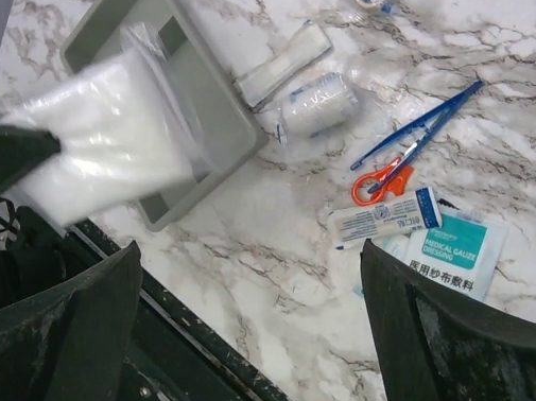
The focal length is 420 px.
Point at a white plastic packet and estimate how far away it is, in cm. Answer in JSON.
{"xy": [117, 117], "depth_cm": 20.5}
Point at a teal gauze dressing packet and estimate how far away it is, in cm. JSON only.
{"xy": [456, 255], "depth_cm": 29.0}
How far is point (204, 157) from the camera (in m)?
0.224
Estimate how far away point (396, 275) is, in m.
0.111
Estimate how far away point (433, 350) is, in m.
0.085
